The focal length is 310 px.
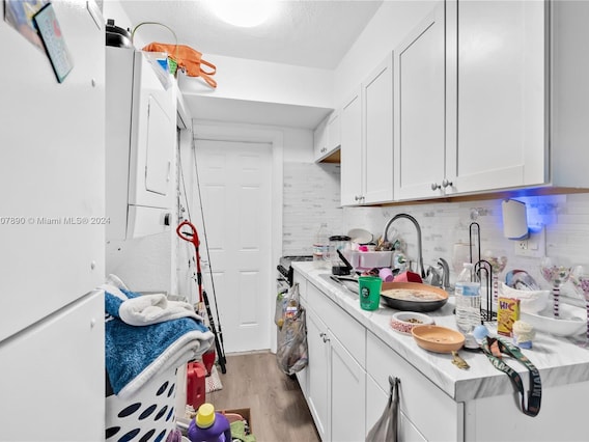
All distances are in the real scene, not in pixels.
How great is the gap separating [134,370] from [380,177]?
1.41 m

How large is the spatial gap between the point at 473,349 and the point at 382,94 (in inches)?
53.1

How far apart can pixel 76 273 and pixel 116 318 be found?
1.49ft

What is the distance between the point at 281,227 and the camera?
2.97m

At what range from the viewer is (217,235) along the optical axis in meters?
3.00

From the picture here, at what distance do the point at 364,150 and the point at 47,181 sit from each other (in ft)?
5.53

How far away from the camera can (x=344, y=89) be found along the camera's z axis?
7.92 feet

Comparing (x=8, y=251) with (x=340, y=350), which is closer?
(x=8, y=251)

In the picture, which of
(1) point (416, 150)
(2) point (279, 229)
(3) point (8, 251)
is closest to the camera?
(3) point (8, 251)

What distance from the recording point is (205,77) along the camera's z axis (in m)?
2.31

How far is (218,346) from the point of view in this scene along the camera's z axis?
2.58 m

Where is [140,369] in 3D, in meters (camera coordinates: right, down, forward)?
(-0.39, 0.38, 0.81)

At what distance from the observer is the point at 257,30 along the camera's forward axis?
2124 mm

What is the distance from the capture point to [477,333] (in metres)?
0.86

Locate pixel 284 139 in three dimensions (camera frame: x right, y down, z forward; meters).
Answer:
(-0.09, -0.80, 3.04)

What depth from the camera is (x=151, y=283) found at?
6.74 ft

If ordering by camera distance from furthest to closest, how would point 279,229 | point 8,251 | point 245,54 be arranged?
point 279,229
point 245,54
point 8,251

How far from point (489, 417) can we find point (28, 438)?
0.87m

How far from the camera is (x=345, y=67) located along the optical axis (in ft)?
7.88

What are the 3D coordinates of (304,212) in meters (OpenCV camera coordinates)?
(0.10, -0.09, 3.05)

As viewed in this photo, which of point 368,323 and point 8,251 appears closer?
point 8,251

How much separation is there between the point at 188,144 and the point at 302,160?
1073 mm

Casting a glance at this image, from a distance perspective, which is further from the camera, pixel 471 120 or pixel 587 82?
pixel 471 120
